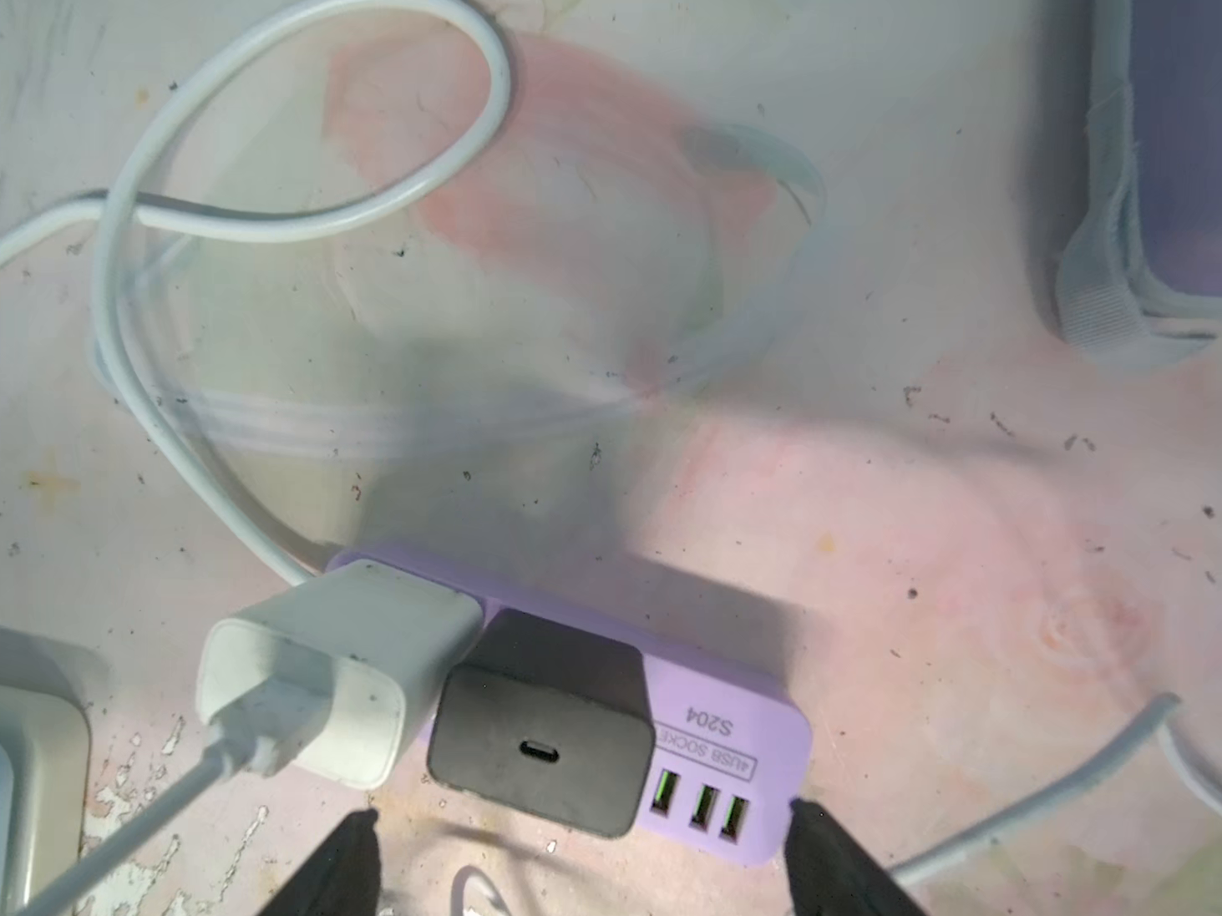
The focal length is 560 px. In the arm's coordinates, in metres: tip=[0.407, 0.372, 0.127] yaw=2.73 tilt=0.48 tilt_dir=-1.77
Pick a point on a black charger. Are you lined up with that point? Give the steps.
Black charger: at (543, 736)
Where the gripper would land: (586, 759)
Offset right in the picture ~ -0.010 m
Offset up in the picture ~ 0.005 m
Picture right, in the arm's axes = (cos(yaw), sin(yaw)) = (cos(2.73), sin(2.73)) = (-0.916, 0.400)
Picture up, in the arm's axes = (-sin(yaw), cos(yaw)) = (-0.400, -0.916)
Move = offset right * picture right + offset up * picture up = -0.010 * (-0.916, 0.400) + 0.005 * (-0.400, -0.916) = (0.007, -0.009) m
Goal = tip + move = (0.407, 0.372) + (0.007, -0.009) = (0.414, 0.363) m
Length of the move = sqrt(0.007**2 + (-0.009)**2) = 0.011 m
Lined up (within 0.02 m)? 0.011 < 0.02, so yes
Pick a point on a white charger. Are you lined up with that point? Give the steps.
White charger: at (324, 684)
Where the gripper would land: (586, 759)
Offset right in the picture ~ -0.055 m
Offset up in the picture ~ 0.016 m
Picture right, in the arm's axes = (cos(yaw), sin(yaw)) = (cos(2.73), sin(2.73)) = (-0.916, 0.400)
Picture up, in the arm's axes = (-sin(yaw), cos(yaw)) = (-0.400, -0.916)
Move = offset right * picture right + offset up * picture up = -0.055 * (-0.916, 0.400) + 0.016 * (-0.400, -0.916) = (0.044, -0.037) m
Goal = tip + move = (0.407, 0.372) + (0.044, -0.037) = (0.451, 0.335) m
Length of the move = sqrt(0.044**2 + (-0.037)**2) = 0.057 m
Lined up (within 0.02 m)? 0.057 >= 0.02, so no
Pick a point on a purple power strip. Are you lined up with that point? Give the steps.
Purple power strip: at (713, 754)
Where the gripper would land: (586, 759)
Offset right in the picture ~ 0.034 m
Offset up in the picture ~ -0.019 m
Picture right, in the arm's axes = (cos(yaw), sin(yaw)) = (cos(2.73), sin(2.73)) = (-0.916, 0.400)
Picture up, in the arm's axes = (-sin(yaw), cos(yaw)) = (-0.400, -0.916)
Move = offset right * picture right + offset up * picture up = 0.034 * (-0.916, 0.400) + (-0.019) * (-0.400, -0.916) = (-0.024, 0.031) m
Goal = tip + move = (0.407, 0.372) + (-0.024, 0.031) = (0.383, 0.403) m
Length of the move = sqrt((-0.024)**2 + 0.031**2) = 0.039 m
Lined up (within 0.02 m)? 0.039 >= 0.02, so no
